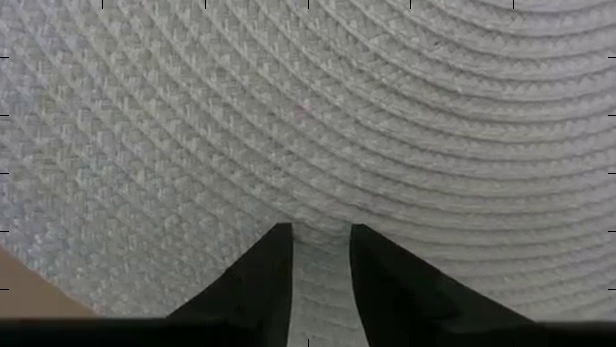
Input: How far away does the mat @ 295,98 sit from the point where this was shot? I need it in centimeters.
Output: 10.0 centimetres
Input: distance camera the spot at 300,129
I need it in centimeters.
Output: 10.2 centimetres
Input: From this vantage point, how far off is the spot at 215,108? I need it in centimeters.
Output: 9.8 centimetres
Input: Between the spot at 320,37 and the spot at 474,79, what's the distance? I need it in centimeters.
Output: 4.4 centimetres
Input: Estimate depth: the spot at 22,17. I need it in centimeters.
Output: 8.6 centimetres
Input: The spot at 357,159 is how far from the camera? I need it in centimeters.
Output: 10.7 centimetres
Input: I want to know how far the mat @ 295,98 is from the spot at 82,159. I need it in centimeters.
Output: 5.9 centimetres
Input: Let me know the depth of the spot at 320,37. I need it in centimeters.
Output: 9.6 centimetres
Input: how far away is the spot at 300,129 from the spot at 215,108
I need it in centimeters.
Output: 2.3 centimetres
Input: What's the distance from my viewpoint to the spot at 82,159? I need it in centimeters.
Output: 9.7 centimetres
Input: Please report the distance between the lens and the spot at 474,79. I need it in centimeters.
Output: 10.6 centimetres
